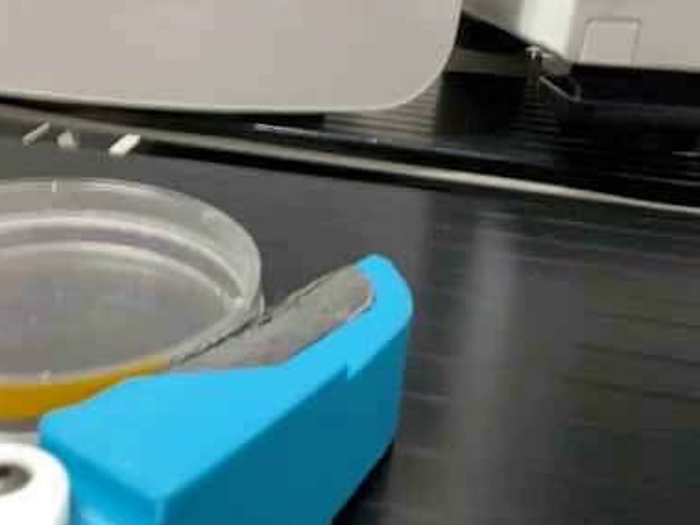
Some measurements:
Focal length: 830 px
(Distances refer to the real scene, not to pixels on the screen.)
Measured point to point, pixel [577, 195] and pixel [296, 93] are 12 cm apart.
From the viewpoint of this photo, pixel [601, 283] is 24 cm away.
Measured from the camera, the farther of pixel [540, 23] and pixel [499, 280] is pixel [540, 23].
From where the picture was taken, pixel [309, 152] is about 35 cm away.
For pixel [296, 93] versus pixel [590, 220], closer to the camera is pixel [590, 220].
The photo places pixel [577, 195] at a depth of 34 cm.
